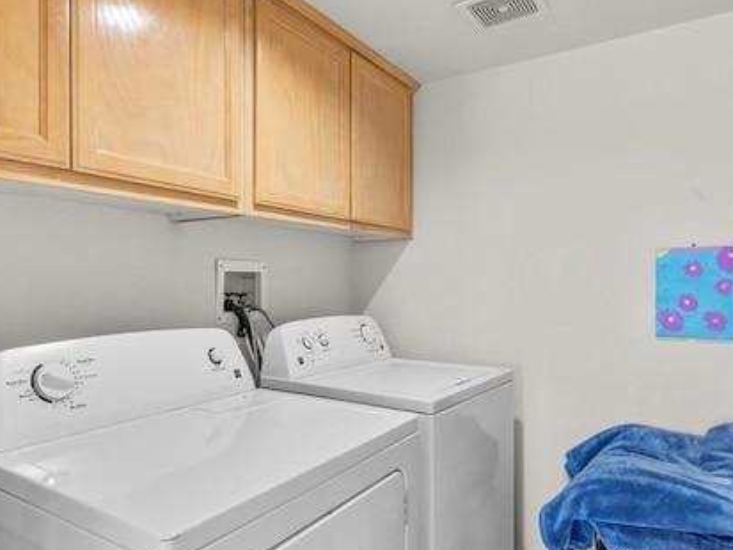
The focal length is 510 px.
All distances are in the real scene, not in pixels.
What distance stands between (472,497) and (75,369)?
1.27m

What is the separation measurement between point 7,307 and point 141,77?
2.25 feet

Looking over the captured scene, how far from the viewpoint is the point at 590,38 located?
2.01 metres

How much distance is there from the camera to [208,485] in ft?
3.04

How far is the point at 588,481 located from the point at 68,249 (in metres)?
1.58

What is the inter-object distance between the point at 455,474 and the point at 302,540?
2.38 ft

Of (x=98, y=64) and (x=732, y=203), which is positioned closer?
(x=98, y=64)

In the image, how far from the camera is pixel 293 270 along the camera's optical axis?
225cm

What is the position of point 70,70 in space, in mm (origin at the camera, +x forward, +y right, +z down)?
(1059, -640, -443)

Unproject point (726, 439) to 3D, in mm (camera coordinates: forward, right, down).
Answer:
(1679, 1127, 512)

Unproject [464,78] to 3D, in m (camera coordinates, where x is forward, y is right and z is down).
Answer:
(2.34, 0.44, -0.91)

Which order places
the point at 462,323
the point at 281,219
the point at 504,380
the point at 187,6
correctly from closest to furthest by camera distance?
the point at 187,6 < the point at 281,219 < the point at 504,380 < the point at 462,323

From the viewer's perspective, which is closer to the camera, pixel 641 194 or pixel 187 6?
pixel 187 6

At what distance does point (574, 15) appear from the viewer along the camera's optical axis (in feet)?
6.00

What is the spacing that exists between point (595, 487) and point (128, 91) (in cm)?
156

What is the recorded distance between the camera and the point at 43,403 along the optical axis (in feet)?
3.74

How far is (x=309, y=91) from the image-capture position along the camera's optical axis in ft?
5.74

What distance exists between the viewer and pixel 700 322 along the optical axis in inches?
74.8

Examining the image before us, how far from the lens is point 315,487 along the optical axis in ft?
3.37

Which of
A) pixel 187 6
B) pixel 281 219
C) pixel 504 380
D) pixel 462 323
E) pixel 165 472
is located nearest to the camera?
pixel 165 472

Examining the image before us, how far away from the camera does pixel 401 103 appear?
2.38 metres

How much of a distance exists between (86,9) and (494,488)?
6.29 ft

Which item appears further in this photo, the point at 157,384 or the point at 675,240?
the point at 675,240
